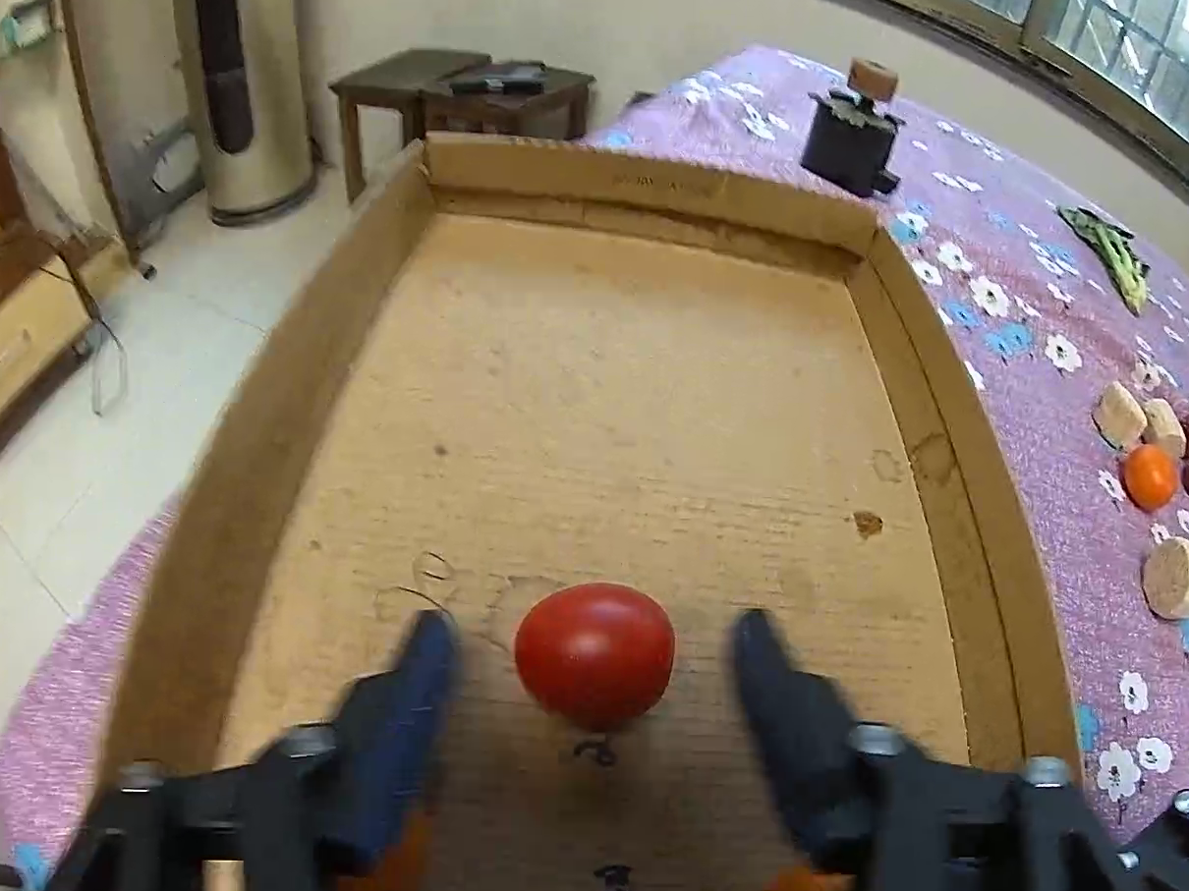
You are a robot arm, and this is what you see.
**Question:** Ignore everything else; how wide is the red tomato near 596,647? Reply in plain English.
**Answer:** The span of the red tomato near 596,647 from edge to edge is 0.031 m.

**Question:** Please determine how far apart the cardboard tray near 547,368 and the red tomato near 596,647 are. Reply in plain English.
**Answer:** The distance from the cardboard tray near 547,368 to the red tomato near 596,647 is 0.106 m.

**Question:** Which is further into the scene, the cardboard tray near 547,368 or the red tomato near 596,647? Reply in plain English.
**Answer:** For the cardboard tray near 547,368 versus the red tomato near 596,647, the deeper object is the cardboard tray.

